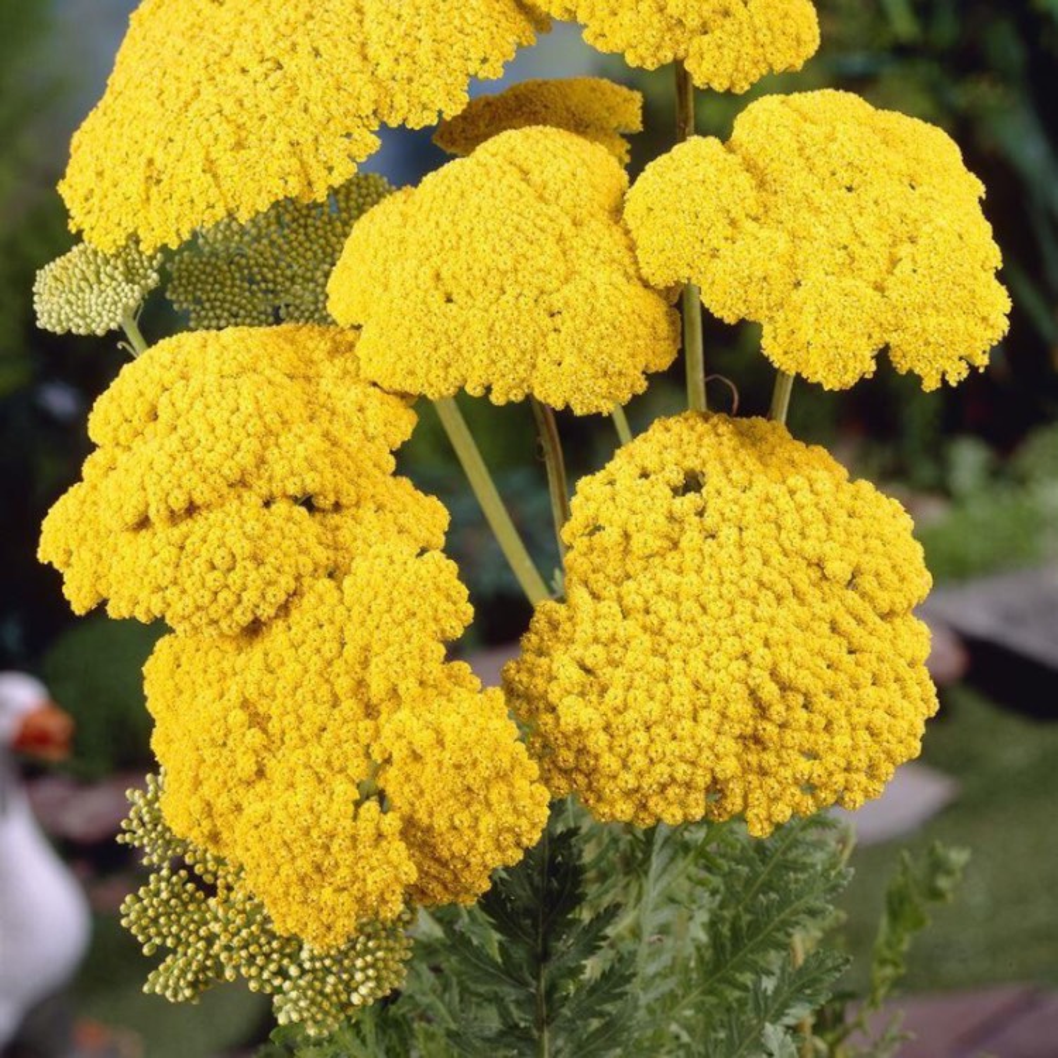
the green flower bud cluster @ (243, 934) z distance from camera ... 62.7 cm
